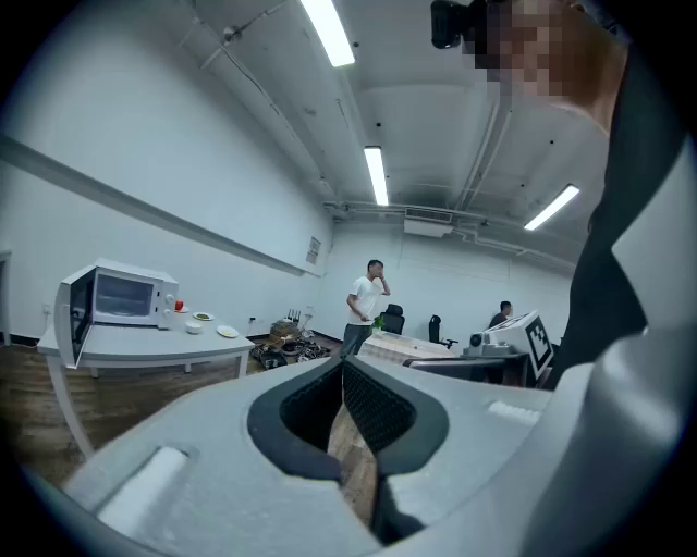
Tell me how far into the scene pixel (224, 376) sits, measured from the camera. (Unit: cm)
137.8 cm.
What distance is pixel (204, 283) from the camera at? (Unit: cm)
165.4 cm.
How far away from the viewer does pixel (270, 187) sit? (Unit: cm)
215.3 cm.
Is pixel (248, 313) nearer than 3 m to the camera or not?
Yes.
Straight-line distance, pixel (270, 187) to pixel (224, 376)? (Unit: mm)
2552 mm.
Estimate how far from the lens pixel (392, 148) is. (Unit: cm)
208.0 cm.
